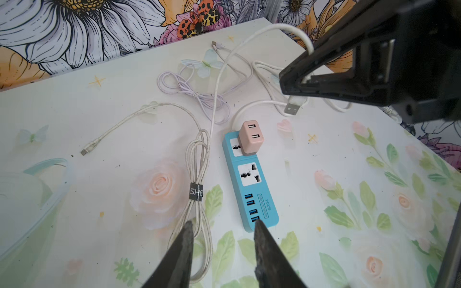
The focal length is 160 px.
The along-axis distance from the fingertips to the blue power strip works out to 11.6 cm.
The pinkish-beige USB wall adapter is positioned to the gripper's right.
The lateral move that lines the hand up with the blue power strip is 4.8 cm right.
